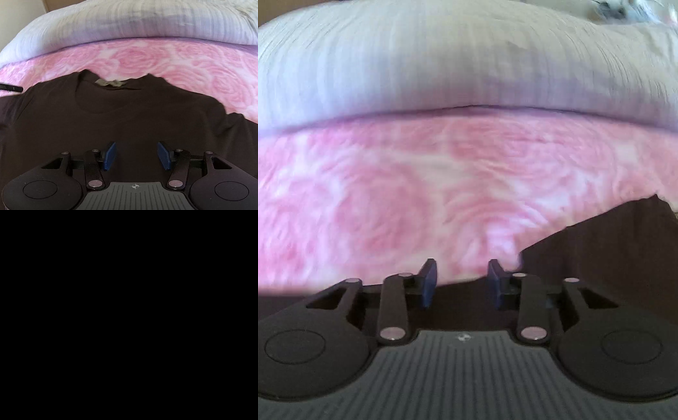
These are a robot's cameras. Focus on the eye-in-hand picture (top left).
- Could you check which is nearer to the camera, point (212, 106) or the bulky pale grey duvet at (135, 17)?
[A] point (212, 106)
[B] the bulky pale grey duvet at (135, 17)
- [A] point (212, 106)
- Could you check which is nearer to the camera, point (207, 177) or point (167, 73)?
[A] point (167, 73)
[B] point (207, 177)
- [B] point (207, 177)
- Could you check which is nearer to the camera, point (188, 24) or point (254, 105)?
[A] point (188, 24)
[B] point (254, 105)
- [B] point (254, 105)
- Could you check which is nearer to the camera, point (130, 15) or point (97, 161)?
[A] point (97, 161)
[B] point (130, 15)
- [A] point (97, 161)
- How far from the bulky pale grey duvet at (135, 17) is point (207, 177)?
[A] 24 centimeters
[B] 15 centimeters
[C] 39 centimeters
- [C] 39 centimeters
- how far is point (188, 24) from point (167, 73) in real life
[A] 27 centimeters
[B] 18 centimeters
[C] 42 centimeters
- [B] 18 centimeters
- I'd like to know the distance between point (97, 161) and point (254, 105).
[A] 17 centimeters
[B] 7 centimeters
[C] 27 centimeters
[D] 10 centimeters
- [C] 27 centimeters
